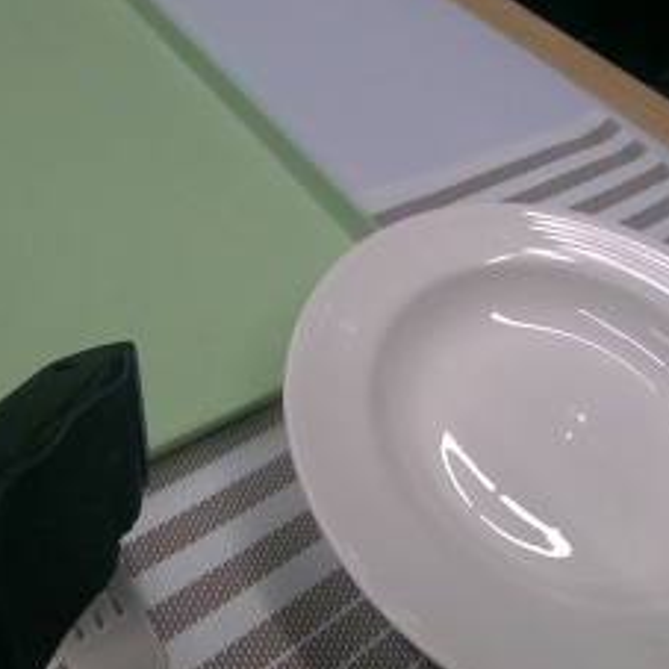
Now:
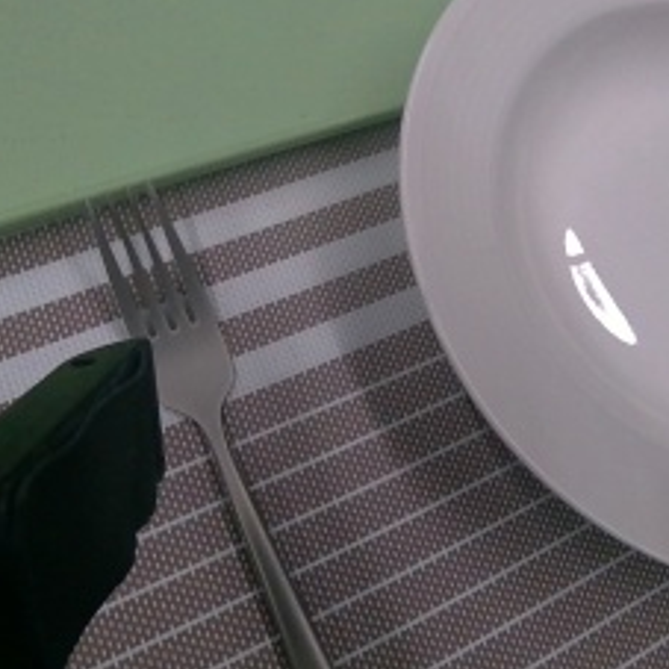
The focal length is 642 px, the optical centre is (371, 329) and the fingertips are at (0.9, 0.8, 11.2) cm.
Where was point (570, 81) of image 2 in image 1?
[415, 337]
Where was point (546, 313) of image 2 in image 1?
[443, 527]
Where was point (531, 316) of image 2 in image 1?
[428, 532]
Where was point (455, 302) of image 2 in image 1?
[354, 531]
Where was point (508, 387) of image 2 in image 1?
[420, 601]
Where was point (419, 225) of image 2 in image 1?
[312, 472]
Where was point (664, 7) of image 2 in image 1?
[468, 273]
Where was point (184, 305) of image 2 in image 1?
[111, 601]
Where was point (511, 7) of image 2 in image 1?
[353, 294]
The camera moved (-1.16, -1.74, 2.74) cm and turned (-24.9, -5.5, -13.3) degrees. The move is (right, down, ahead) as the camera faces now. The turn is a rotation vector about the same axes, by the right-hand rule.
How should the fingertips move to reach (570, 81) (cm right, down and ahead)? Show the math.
In image 1: (415, 337)
Lens distortion: small
With the camera's turn undone = (415, 337) rotated by (24.9, 5.5, 13.3) degrees = (517, 61)
Shift in x = 517 - 570 = -53 px
Pixels from centre = 517 - 371 = 146 px
Depth = (focal length × move right - pixels from centre × move ahead) / shift = (642 × (-1.16) - 146 × 2.74) / (-53) = (-744.72 - 400.04) / (-53) = -1144.76 / (-53) = 21.6 cm
Right of the camera = (x - centre x) × depth / focal length = (570 - 371) × 21.6 / 642 = 6.7 cm
Down from the camera = (y - centre y) × depth / focal length = (81 - 329) × 21.6 / 642 = -8.3 cm
Offset = (right, down, depth) - fingertips = (6.7, -8.3, 21.6) - (0.9, 0.8, 11.2) = (5.8, -9.1, 10.4) cm
Between the fingers? no
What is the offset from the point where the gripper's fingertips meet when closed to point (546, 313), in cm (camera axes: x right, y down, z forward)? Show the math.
In image 1: (443, 527)
Lens distortion: small
With the camera's turn undone = (443, 527) rotated by (24.9, 5.5, 13.3) degrees = (488, 263)
Shift in x = 488 - 546 = -58 px
Pixels from centre = 488 - 371 = 117 px
Depth = (focal length × move right - pixels from centre × move ahead) / shift = (642 × (-1.16) - 117 × 2.74) / (-58) = (-744.72 - 320.58) / (-58) = -1065.3 / (-58) = 18.4 cm
Right of the camera = (x - centre x) × depth / focal length = (546 - 371) × 18.4 / 642 = 5.0 cm
Down from the camera = (y - centre y) × depth / focal length = (313 - 329) × 18.4 / 642 = -0.5 cm
Offset = (right, down, depth) - fingertips = (5.0, -0.5, 18.4) - (0.9, 0.8, 11.2) = (4.1, -1.3, 7.2) cm
Between the fingers? no
